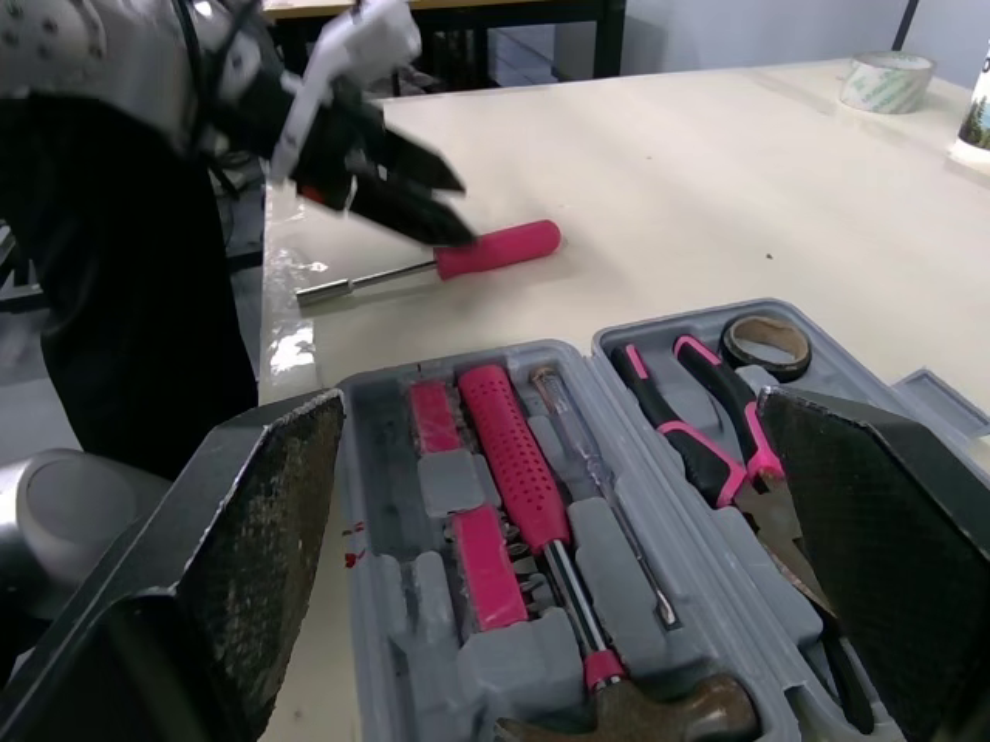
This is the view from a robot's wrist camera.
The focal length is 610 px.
Q: In a depth visualization where nearer surfaces are drawn brighter, which would appear brighter, the screwdriver located at 531,240 or the tape roll located at 888,81?
A: the screwdriver
Q: To drag a cursor across this photo from the tape roll located at 888,81 to the screwdriver located at 531,240, which way would you move the mouse, left or right?
A: left
Q: Suppose a depth sensor read the pink perforated handle located at 523,479 as exactly as far away as the screwdriver located at 531,240, and the reading for the screwdriver located at 531,240 was accurate. Was the reading for the pink perforated handle located at 523,479 too low or too high?
A: too high
Q: Of the screwdriver located at 531,240 and the tape roll located at 888,81, how many sit further left in the photo than the tape roll located at 888,81: none or one?
A: one
